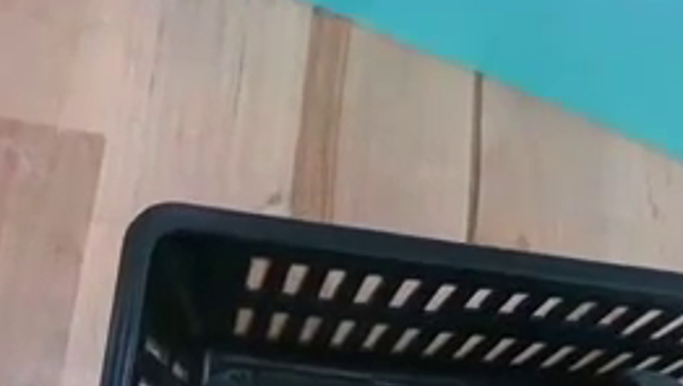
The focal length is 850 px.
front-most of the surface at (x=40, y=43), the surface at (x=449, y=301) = The surface at (x=449, y=301).
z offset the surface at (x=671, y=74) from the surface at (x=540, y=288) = 0.04 m.
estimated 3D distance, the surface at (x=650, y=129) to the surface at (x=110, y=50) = 0.14 m.
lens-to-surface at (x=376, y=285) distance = 0.15 m.
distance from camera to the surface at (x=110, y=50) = 0.20 m.
